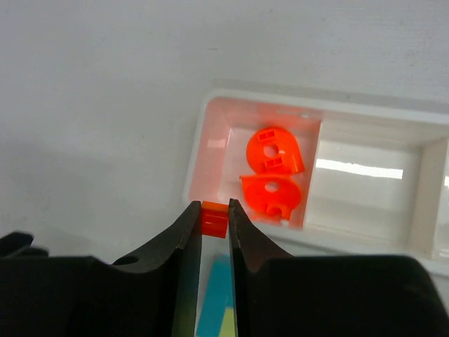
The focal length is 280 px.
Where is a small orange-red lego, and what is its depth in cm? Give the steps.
Pixel: (214, 221)
Edges: (212, 236), (216, 202)
Size in the image = sqrt((216 - 212)**2 + (236 - 202)**2) = 34 px
Physical size ~ 1.7 cm
Depth = focal length * physical size / size in the image = 280 * 1.7 / 34 = 14.0 cm
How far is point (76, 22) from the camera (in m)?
0.32
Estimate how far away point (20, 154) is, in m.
0.32
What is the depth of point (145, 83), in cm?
29.3
